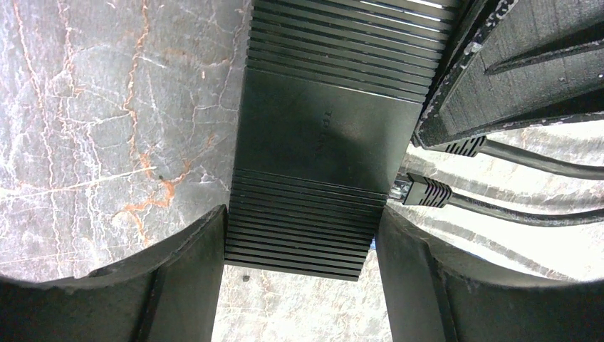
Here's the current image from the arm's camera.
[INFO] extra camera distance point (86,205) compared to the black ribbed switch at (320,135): 4.1 cm
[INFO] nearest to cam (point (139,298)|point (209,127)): point (139,298)
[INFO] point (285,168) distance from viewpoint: 12.1 cm
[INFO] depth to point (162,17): 11.9 cm
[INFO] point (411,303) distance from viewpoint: 9.9 cm
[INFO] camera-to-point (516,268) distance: 18.8 cm
